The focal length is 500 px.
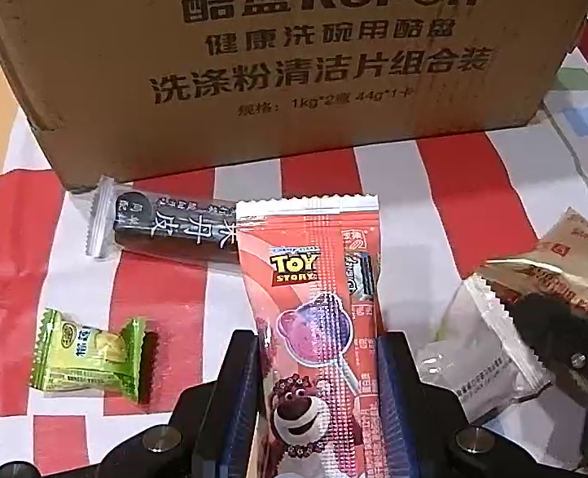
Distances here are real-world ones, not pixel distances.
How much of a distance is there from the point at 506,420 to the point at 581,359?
47 millimetres

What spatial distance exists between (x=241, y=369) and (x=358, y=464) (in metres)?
0.03

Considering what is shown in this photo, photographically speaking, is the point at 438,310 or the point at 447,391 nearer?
the point at 447,391

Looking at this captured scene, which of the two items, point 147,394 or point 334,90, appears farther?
point 334,90

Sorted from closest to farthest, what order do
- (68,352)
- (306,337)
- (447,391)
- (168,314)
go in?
(447,391), (306,337), (68,352), (168,314)

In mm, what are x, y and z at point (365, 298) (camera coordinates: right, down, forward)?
(17, 15, 122)

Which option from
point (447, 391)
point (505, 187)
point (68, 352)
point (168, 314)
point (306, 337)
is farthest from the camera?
point (505, 187)

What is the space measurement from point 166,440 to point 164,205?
0.396 ft

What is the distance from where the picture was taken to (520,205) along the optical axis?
210 mm

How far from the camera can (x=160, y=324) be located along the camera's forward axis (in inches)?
7.11

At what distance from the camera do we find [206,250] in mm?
187

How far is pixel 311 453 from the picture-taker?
0.347 ft

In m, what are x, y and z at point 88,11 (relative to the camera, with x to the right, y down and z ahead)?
(-0.064, -0.068, 0.133)

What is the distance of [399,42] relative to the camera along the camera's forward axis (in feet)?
0.56

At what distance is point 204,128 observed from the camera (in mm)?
192

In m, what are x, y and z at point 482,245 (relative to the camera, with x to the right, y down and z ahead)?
(0.079, 0.003, 0.199)

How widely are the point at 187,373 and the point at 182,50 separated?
0.365ft

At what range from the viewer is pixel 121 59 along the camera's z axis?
0.501 ft

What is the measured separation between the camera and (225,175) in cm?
21.6

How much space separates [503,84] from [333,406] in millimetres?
164

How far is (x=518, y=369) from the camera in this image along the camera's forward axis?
0.15 metres

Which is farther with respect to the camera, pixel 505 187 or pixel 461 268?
pixel 505 187

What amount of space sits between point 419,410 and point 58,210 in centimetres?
18.1
